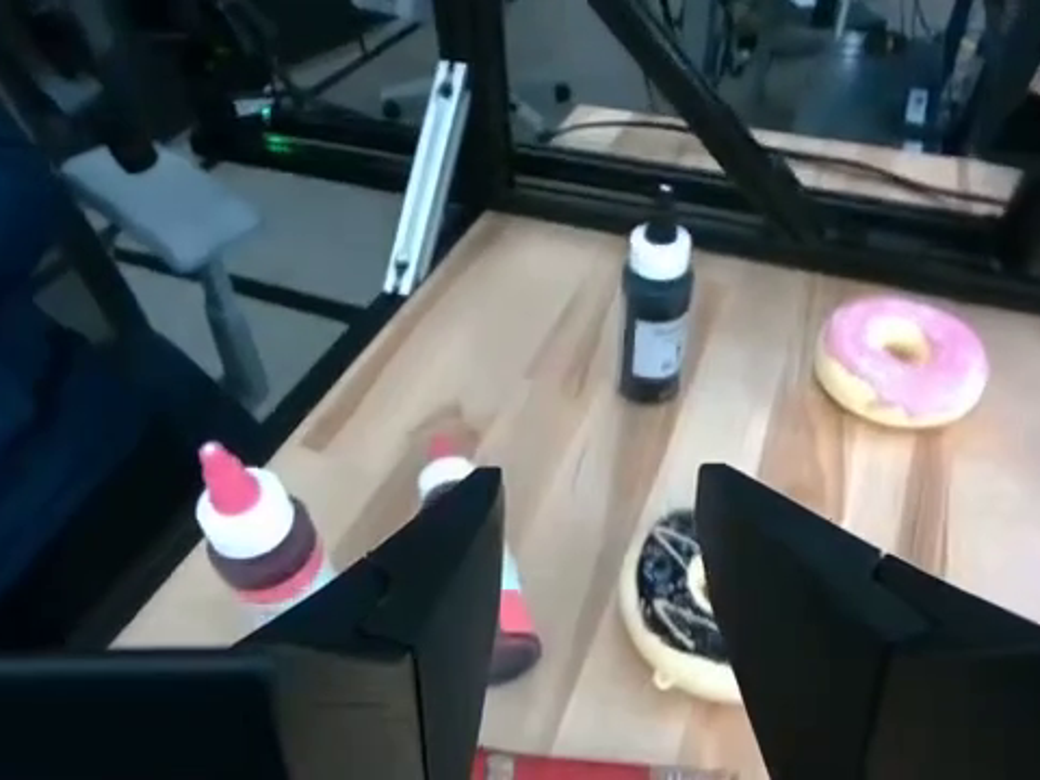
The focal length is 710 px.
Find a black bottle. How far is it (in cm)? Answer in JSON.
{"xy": [661, 239], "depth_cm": 31.5}
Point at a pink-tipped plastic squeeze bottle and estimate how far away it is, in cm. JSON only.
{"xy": [265, 551], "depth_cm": 22.5}
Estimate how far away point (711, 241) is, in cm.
46.6
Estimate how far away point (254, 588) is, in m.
0.231
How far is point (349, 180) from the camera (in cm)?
56.1
